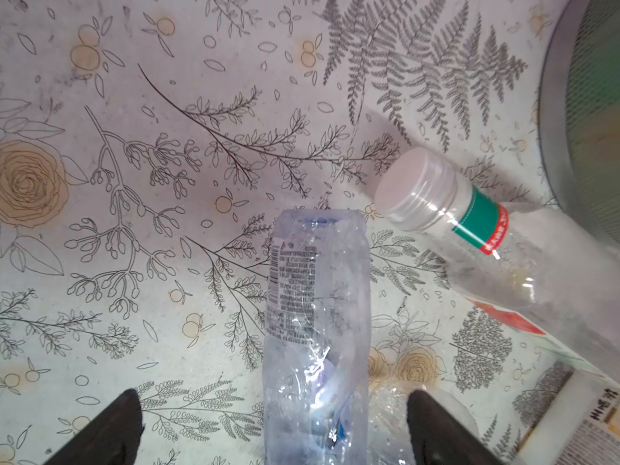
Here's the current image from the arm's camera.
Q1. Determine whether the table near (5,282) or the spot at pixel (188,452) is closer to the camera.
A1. table near (5,282)

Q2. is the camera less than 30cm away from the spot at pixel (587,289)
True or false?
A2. True

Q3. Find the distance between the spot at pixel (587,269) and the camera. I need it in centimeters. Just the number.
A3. 17.9

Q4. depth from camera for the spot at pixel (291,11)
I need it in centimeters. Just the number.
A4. 16.6

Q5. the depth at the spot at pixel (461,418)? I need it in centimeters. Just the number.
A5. 23.5

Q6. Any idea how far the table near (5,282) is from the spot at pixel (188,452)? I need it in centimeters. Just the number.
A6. 13.1

